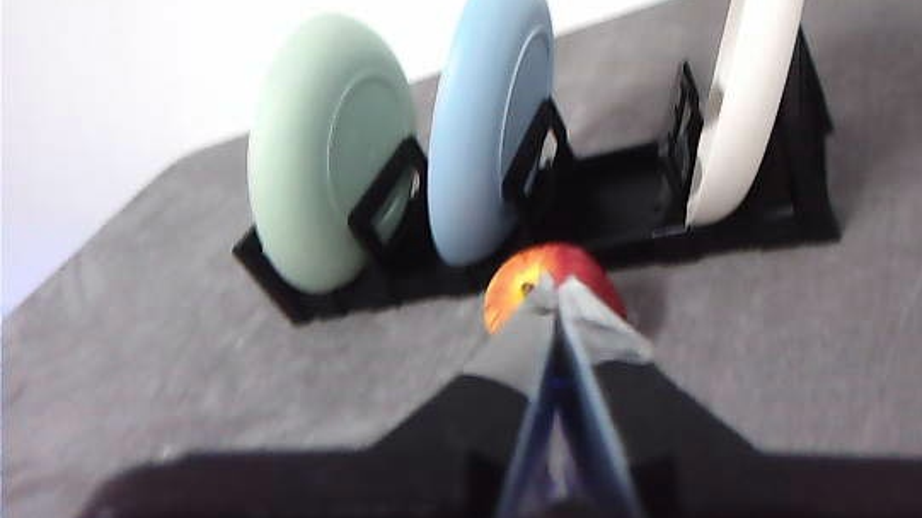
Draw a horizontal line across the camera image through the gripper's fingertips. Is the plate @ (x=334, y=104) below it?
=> No.
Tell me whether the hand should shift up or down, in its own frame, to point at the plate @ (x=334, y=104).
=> Down.
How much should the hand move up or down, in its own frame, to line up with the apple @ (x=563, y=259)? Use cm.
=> Down 12 cm.
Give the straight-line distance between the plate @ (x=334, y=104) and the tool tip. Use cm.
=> 39 cm.
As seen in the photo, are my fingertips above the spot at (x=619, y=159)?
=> No.
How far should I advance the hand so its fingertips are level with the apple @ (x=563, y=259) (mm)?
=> 230 mm.
